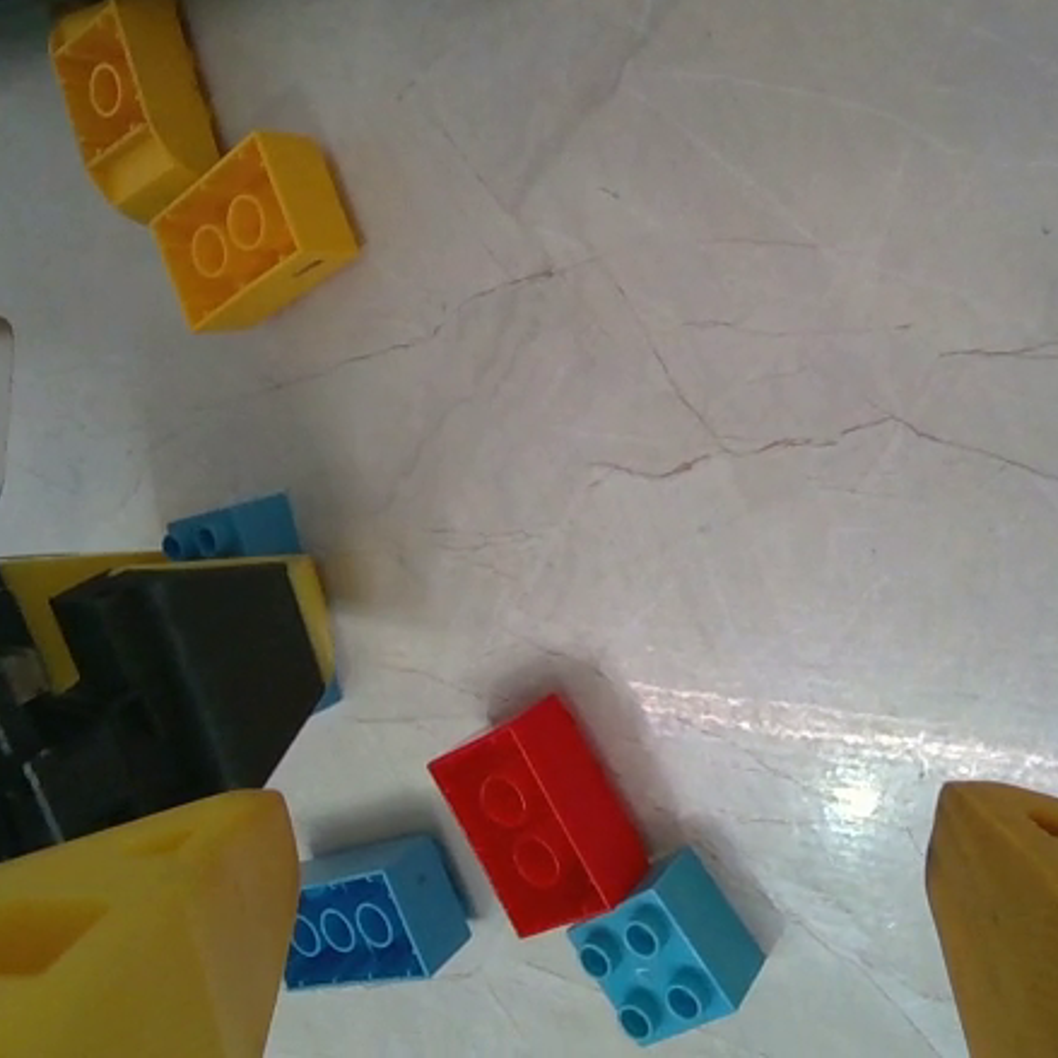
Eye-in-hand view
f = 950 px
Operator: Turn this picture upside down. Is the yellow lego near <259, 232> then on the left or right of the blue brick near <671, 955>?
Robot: right
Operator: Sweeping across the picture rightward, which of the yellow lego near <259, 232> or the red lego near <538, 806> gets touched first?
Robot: the yellow lego
